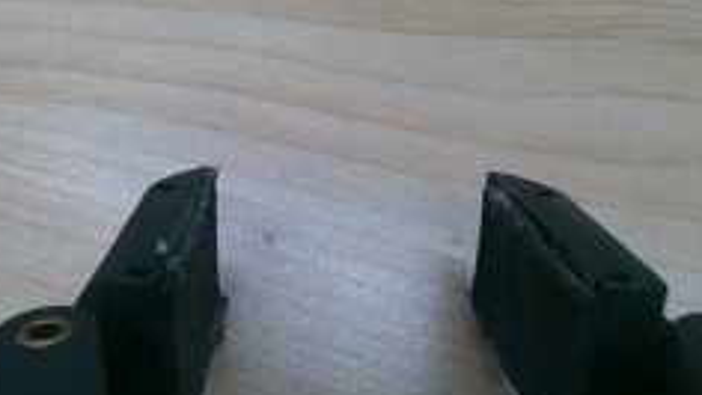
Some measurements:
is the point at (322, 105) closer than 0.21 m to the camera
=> yes
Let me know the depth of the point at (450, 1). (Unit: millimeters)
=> ~151 mm
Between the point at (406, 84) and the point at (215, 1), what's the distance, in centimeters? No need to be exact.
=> ~5 cm
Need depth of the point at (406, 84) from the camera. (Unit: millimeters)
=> ~137 mm
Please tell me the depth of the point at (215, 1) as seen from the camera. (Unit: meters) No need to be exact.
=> ~0.14 m
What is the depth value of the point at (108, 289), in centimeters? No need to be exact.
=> ~7 cm
